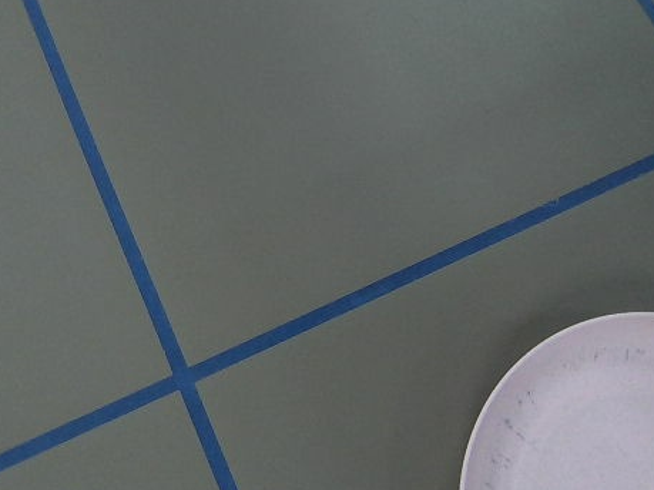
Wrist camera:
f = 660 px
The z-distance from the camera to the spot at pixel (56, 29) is 46.5 cm.
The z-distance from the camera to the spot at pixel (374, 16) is 47.1 cm.
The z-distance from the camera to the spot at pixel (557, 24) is 47.1 cm.
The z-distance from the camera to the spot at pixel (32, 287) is 42.2 cm.
